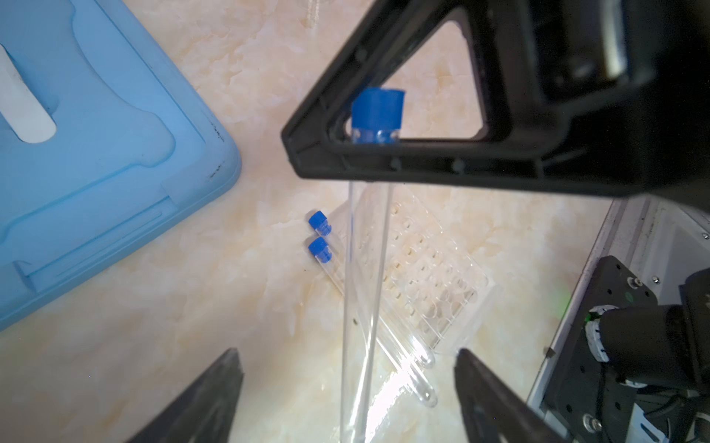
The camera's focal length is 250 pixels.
Operator: will need to grip the blue cap @ (378, 105), how wide is it
Robot: 0.6 inches
Operator: Depth of the blue cap @ (378, 105) from the viewer?
Robot: Close to 2.7 inches.
